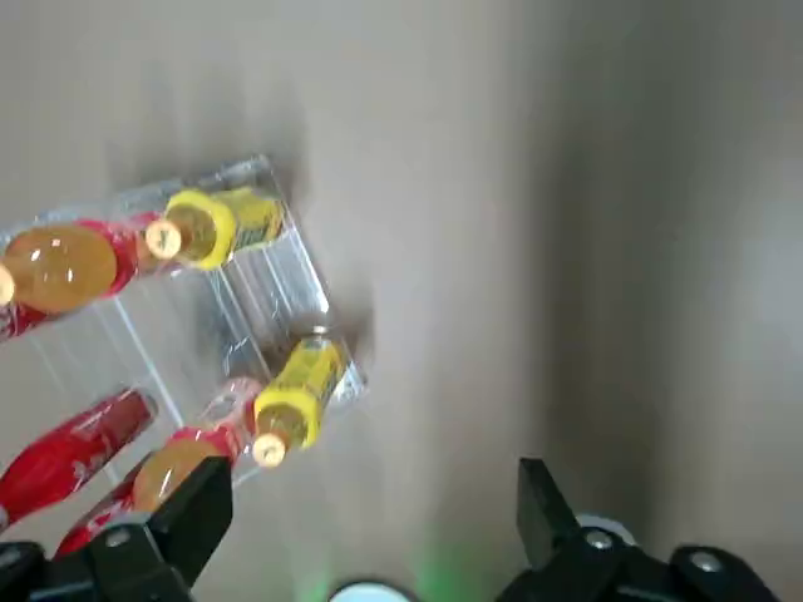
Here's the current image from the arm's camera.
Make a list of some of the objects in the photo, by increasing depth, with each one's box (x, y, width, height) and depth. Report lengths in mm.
red bottle: [0, 389, 157, 143]; 375 mm
yellow bottle: [146, 187, 138, 83]; 399 mm
yellow bottle: [252, 336, 94, 132]; 445 mm
red bottle: [133, 378, 130, 134]; 455 mm
clear plastic bin: [3, 157, 362, 326]; 631 mm

